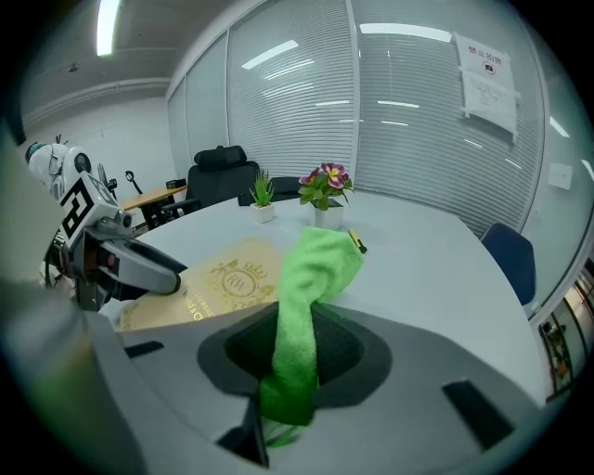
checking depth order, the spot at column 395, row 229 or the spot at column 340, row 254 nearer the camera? spot at column 340, row 254
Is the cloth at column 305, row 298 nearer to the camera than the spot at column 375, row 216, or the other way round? cloth at column 305, row 298
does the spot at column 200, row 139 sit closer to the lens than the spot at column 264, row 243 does no
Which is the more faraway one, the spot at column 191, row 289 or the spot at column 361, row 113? spot at column 361, row 113
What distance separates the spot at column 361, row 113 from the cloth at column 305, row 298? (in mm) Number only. 853
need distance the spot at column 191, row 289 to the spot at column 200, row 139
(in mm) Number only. 1997
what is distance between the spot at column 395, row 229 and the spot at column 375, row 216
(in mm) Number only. 92
